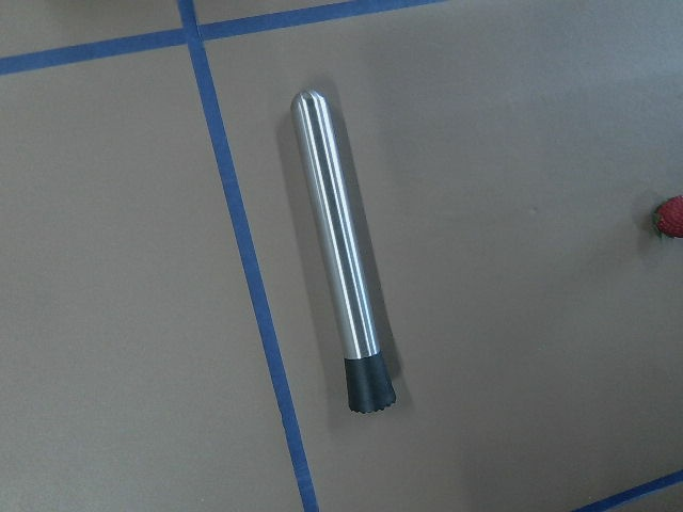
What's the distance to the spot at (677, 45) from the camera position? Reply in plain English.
It's 374 millimeters away.
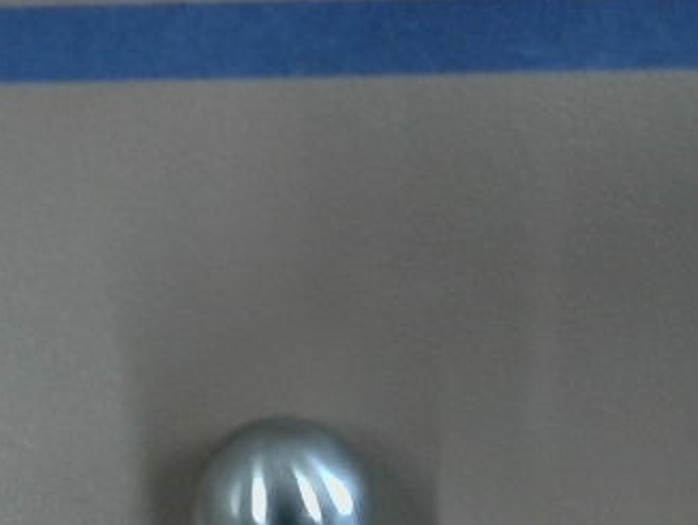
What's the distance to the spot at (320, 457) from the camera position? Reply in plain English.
It's 139 millimeters away.
